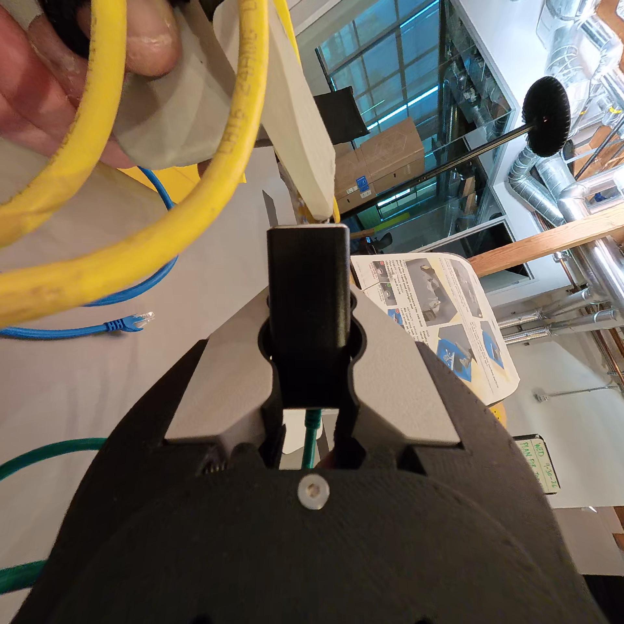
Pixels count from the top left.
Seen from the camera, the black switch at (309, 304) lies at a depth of 8.8cm.
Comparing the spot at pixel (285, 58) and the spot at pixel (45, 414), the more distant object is the spot at pixel (45, 414).
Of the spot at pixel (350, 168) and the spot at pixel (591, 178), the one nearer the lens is the spot at pixel (591, 178).
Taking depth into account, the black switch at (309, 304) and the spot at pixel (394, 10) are 645.8cm apart.
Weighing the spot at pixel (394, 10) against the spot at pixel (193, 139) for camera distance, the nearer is the spot at pixel (193, 139).
